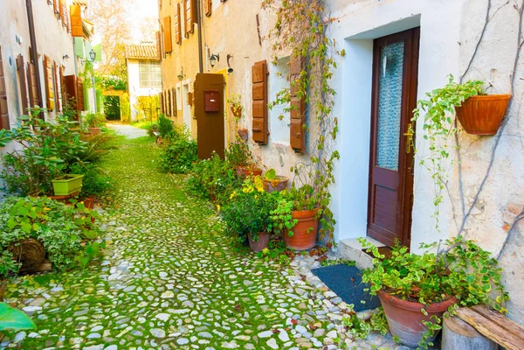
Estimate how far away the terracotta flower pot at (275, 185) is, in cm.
528.9
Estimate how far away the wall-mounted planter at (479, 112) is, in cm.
236.1
